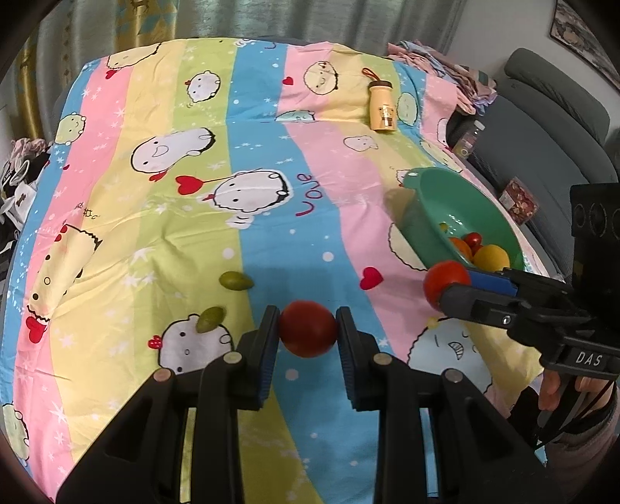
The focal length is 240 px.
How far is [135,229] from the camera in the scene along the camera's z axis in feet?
0.701

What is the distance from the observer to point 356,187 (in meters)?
0.332

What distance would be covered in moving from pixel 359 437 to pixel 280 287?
0.540 ft

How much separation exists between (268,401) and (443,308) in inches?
6.01

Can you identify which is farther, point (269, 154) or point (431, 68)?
point (431, 68)

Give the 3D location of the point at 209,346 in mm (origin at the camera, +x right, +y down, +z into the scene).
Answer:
(-90, 82, 185)

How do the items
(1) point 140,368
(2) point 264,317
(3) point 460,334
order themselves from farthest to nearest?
(3) point 460,334 > (1) point 140,368 > (2) point 264,317

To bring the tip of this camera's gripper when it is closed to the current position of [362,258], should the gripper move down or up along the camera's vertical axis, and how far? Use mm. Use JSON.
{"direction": "up", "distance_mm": 29}

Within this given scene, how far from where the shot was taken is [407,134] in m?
0.607

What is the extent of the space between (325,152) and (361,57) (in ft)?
1.255

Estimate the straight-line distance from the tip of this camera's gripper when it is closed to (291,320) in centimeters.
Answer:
2.6

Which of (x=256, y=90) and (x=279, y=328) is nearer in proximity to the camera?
(x=279, y=328)

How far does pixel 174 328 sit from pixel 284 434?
127 mm

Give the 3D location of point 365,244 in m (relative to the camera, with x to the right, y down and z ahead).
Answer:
(0.065, -0.010, 0.276)

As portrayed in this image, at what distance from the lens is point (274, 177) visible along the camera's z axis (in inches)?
12.55

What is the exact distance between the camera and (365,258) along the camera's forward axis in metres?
0.269

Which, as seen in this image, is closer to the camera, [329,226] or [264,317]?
[264,317]

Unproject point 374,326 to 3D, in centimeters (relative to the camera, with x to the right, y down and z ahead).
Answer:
(6.4, 7.4, 22.6)

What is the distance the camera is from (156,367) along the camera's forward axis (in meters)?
0.139

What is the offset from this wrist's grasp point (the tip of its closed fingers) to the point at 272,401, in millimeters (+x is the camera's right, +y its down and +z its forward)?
(-32, 88, 38)

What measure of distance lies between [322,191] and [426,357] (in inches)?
9.34

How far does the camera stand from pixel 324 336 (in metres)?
0.105

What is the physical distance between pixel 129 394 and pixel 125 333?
55 millimetres

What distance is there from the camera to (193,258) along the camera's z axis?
0.722ft

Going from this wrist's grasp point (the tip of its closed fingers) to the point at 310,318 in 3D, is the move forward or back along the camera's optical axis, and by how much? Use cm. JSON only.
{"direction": "back", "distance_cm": 2.4}

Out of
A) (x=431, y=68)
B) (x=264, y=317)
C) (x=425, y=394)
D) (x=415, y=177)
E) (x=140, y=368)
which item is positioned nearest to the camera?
(x=425, y=394)

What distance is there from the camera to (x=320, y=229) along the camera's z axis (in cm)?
27.3
